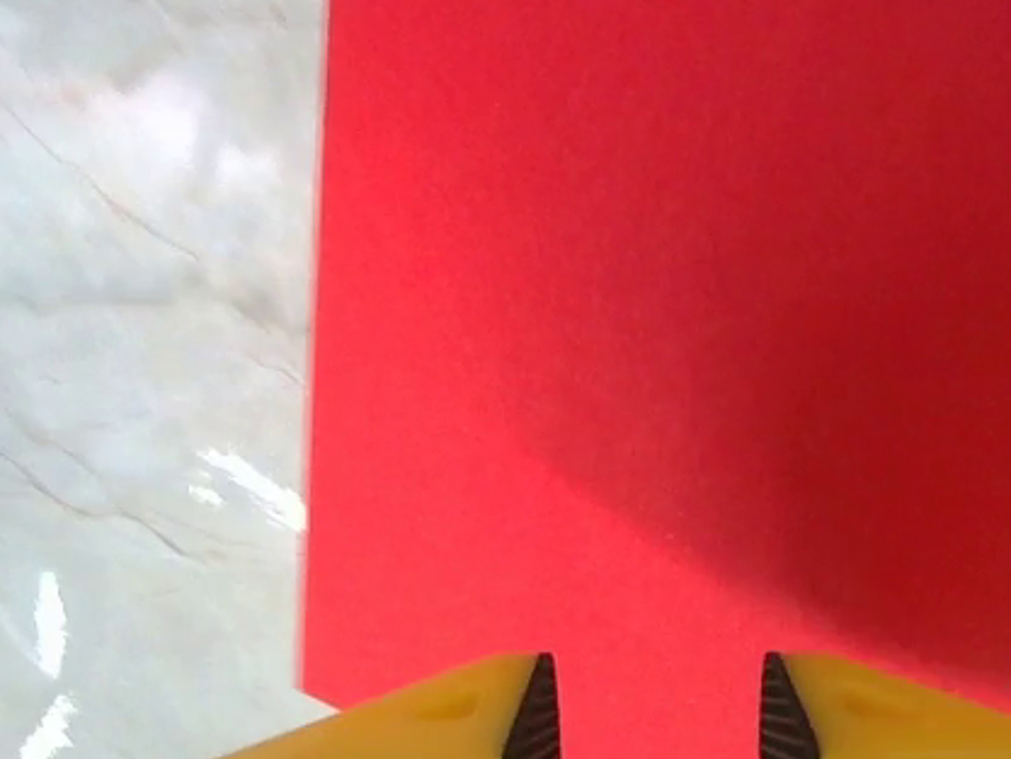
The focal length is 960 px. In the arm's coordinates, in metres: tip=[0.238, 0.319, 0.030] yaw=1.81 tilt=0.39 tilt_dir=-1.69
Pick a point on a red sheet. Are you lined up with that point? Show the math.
Red sheet: at (818, 132)
Going straight down, the gripper lands at: (721, 588)
Error right in the image: about 0.010 m
Error up in the image: about 0.053 m
Image right, in the arm's axes = (cos(yaw), sin(yaw)) = (cos(1.81), sin(1.81)) = (-0.237, 0.972)
Image up, in the arm's axes = (-sin(yaw), cos(yaw)) = (-0.972, -0.237)
Move = error right * image right + error up * image up = 0.010 * (-0.237, 0.972) + 0.053 * (-0.972, -0.237) = (-0.054, -0.003) m
Target = tip + move = (0.238, 0.319) + (-0.054, -0.003) = (0.184, 0.316) m
Length of the move = sqrt((-0.054)^2 + (-0.003)^2) = 0.054 m
Lined up (within 0.02 m)? 0.054 >= 0.02, so no
